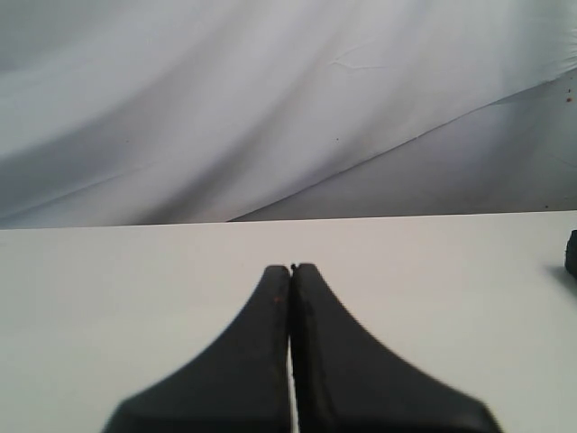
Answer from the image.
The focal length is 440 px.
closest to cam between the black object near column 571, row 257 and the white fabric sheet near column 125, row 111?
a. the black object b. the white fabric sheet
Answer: a. the black object
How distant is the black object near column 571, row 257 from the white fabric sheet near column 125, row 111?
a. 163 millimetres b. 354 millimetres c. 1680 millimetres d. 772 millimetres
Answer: d. 772 millimetres
